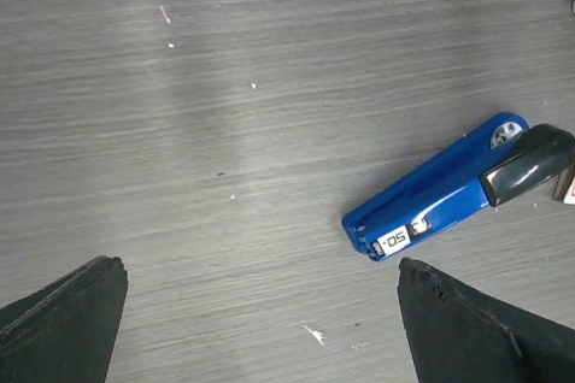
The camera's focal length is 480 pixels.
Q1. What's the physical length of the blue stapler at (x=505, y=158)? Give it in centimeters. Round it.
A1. 15 cm

